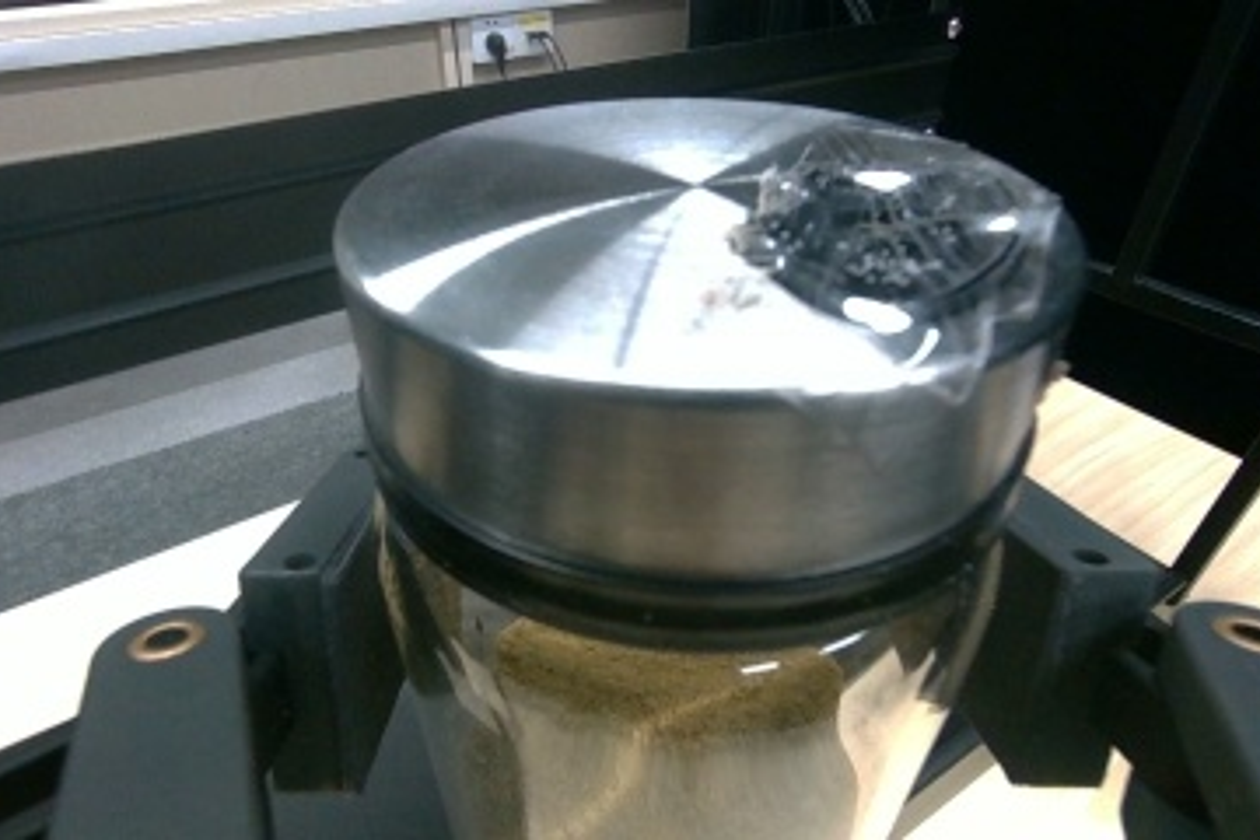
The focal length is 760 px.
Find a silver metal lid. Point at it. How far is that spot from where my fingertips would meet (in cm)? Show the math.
Where the fingertips would meet: pixel (666, 463), depth ≈ 11.2 cm
Silver metal lid: pixel (708, 306), depth ≈ 5.5 cm
Ahead = object depth - fingertip depth = 5.5 - 11.2 = -5.7 cm
Right of the fingertips ≈ -0.2 cm
Down from the fingertips ≈ -1.5 cm
Total distance = sqrt(ahead^2 + right^2 + down^2) = sqrt((-5.7)^2 + (-0.2)^2 + (-1.5)^2) = 5.9 cm
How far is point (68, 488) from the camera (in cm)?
140.9
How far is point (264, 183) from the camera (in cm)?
23.3
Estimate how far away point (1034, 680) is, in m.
0.07
